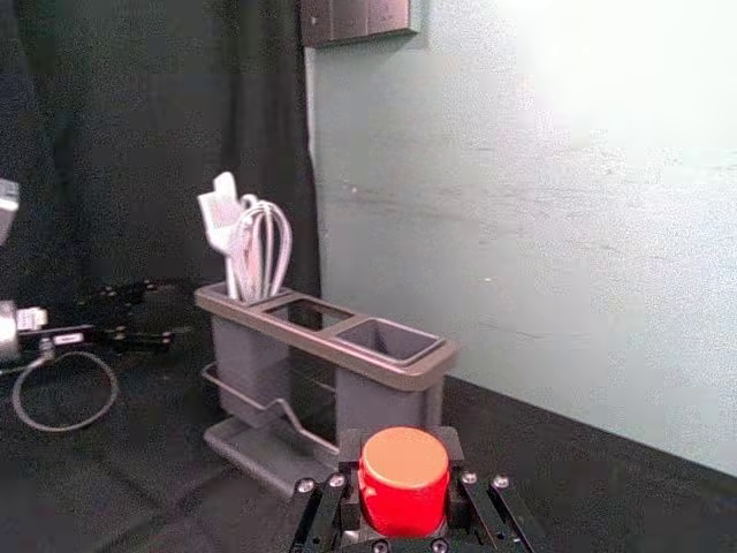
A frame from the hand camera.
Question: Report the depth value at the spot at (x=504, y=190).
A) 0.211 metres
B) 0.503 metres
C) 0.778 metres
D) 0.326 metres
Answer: C

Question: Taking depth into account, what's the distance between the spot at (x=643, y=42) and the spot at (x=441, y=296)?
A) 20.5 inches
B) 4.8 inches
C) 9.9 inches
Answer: A

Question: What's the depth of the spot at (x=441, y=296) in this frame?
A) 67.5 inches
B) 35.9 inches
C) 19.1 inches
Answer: B

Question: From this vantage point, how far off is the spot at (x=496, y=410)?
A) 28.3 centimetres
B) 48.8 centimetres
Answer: B

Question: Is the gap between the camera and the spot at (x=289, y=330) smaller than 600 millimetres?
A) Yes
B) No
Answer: A

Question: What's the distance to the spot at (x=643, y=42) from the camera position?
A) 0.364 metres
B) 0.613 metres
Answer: B

